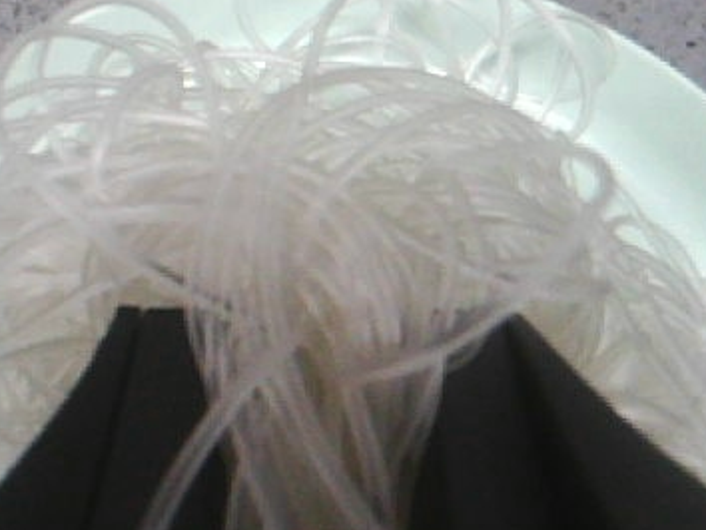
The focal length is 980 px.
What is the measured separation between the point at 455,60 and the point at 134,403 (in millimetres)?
114

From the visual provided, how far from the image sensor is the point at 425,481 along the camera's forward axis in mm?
95

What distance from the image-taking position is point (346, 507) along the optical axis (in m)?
0.094

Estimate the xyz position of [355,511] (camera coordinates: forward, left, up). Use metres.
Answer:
(0.094, 0.000, -0.023)

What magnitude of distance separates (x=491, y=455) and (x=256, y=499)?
23 mm

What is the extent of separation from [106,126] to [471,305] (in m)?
0.064

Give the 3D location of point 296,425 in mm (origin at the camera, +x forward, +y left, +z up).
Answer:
(99, 6, -16)

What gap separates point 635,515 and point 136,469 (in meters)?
0.042

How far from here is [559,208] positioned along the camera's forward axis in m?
0.135

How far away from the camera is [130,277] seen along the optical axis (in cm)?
12.7

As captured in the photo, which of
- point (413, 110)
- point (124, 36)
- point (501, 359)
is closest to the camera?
point (501, 359)

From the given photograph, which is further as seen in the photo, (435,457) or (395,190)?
(395,190)

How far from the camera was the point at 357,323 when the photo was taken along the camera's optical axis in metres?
0.106

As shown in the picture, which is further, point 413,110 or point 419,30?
point 419,30

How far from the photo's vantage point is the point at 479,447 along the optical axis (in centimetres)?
9.4

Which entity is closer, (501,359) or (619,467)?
(619,467)

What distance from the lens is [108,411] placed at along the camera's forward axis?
95 mm

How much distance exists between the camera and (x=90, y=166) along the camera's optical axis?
0.139 metres

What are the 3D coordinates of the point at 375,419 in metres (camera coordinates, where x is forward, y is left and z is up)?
(0.101, -0.002, -0.015)

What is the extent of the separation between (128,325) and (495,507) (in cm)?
4.5

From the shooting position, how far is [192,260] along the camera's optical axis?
0.116 m

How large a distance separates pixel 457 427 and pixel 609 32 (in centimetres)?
10.8

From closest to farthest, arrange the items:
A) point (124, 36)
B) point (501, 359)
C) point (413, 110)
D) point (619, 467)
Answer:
1. point (619, 467)
2. point (501, 359)
3. point (413, 110)
4. point (124, 36)
